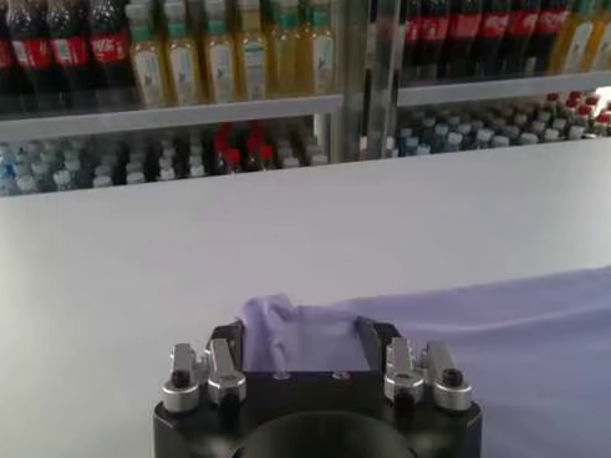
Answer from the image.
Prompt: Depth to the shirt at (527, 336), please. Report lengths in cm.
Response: 23.6

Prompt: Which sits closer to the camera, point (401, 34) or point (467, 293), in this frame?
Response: point (467, 293)

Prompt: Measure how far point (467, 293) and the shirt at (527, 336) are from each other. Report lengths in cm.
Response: 4.1

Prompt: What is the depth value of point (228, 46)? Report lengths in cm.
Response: 82.3

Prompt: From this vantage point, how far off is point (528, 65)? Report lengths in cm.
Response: 102.3

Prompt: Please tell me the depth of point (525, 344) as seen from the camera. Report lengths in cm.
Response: 23.2

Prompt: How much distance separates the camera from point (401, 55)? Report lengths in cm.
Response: 80.1

